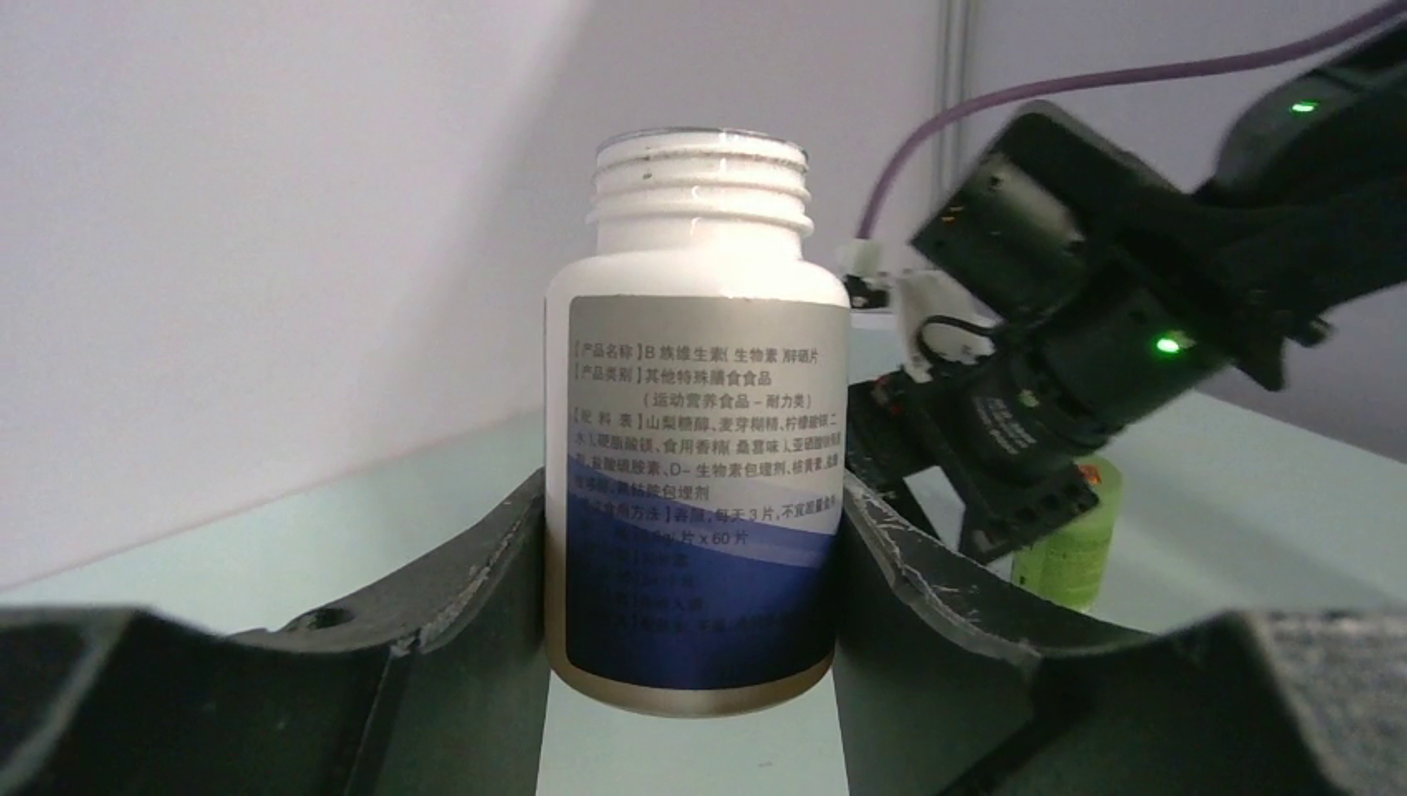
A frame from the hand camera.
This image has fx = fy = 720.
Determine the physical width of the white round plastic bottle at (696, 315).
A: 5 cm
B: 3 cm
A

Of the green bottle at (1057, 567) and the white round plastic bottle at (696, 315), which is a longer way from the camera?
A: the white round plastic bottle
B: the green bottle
B

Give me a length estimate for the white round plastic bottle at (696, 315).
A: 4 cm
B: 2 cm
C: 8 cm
C

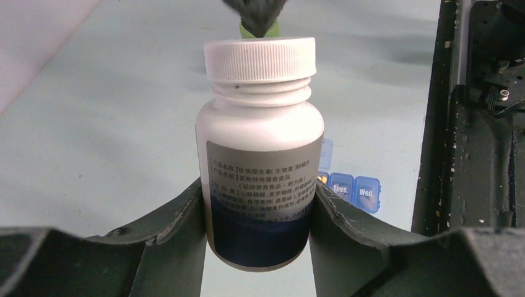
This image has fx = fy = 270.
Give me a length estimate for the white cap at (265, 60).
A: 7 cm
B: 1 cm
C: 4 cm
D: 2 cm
C

